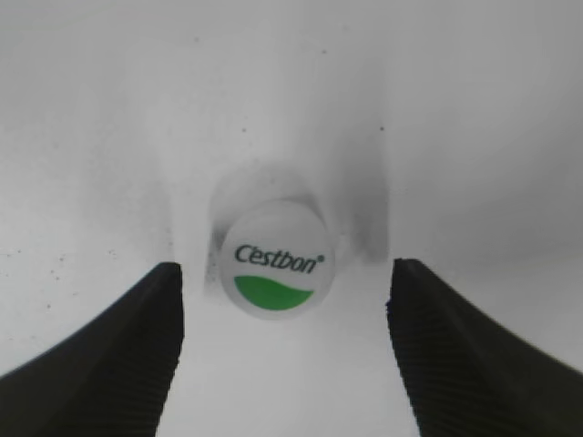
tip-to-cap offset = 0.003 m to the left, 0.015 m up and 0.007 m back
